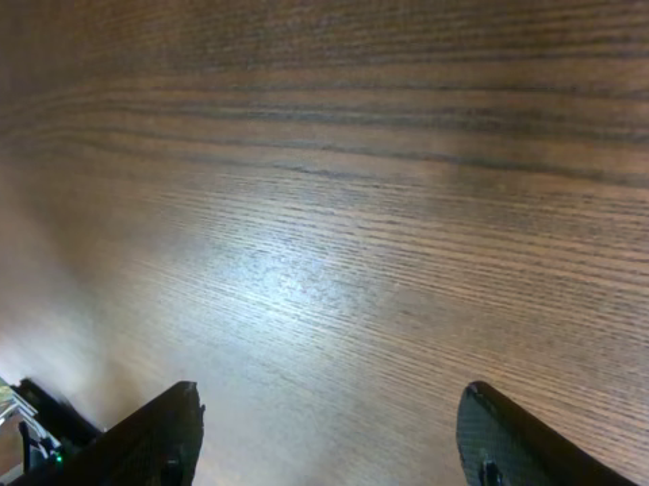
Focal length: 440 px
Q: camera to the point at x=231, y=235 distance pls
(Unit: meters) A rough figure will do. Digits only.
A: 0.21
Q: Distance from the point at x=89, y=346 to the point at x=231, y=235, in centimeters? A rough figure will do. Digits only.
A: 27
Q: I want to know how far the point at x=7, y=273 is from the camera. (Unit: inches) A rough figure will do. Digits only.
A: 19
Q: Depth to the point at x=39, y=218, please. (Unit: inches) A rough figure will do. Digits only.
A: 14
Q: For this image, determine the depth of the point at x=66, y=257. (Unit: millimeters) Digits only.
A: 353
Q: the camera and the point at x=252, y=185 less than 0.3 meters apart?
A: yes
